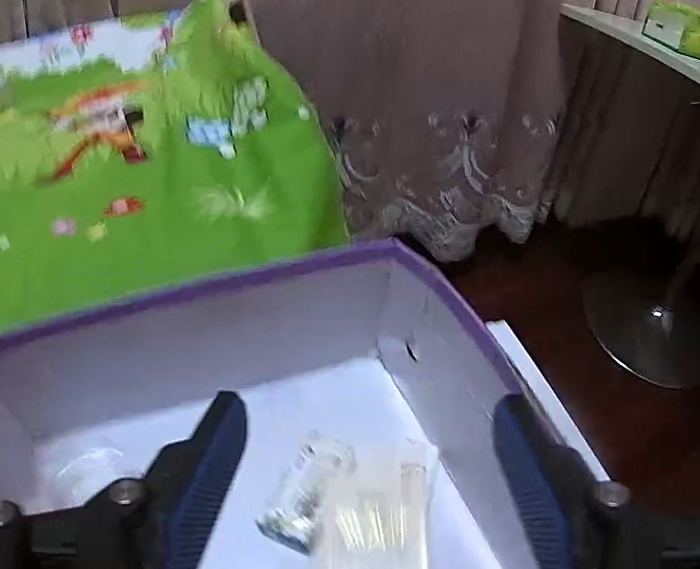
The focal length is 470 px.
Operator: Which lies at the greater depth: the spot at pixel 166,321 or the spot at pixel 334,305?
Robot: the spot at pixel 334,305
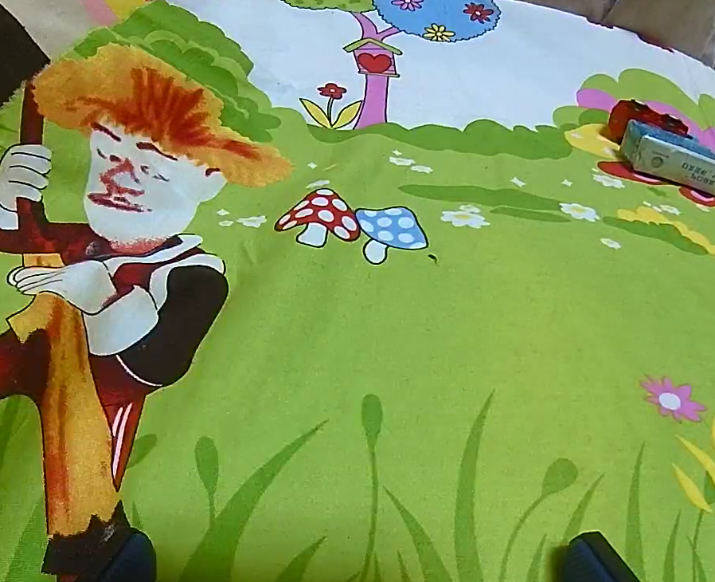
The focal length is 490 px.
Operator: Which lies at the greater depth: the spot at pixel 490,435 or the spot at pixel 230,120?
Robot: the spot at pixel 230,120
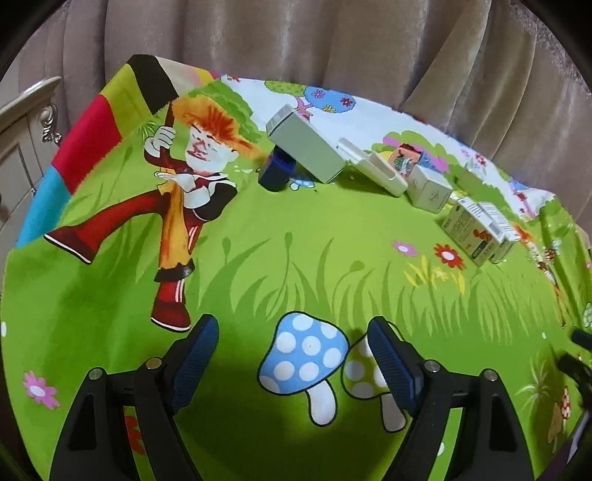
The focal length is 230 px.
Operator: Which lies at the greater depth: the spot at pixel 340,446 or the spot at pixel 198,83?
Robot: the spot at pixel 198,83
